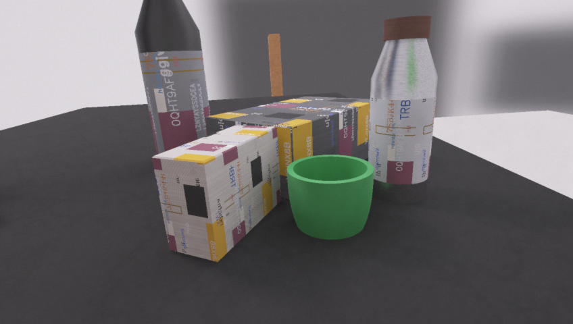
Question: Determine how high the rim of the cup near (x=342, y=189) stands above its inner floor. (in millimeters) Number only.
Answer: 35

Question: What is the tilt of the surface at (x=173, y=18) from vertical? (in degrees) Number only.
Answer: 25

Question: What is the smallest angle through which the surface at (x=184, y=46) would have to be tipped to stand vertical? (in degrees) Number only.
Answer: 0

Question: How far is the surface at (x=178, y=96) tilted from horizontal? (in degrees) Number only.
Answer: 90

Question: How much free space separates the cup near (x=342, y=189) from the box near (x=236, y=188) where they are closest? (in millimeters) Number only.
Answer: 17

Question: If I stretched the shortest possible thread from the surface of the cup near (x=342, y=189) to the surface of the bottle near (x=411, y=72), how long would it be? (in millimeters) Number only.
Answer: 23

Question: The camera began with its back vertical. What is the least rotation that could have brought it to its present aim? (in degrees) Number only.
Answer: 18

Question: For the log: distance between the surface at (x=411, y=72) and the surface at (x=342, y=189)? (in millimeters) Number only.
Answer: 92

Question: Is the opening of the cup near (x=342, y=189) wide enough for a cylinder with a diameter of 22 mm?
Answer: yes

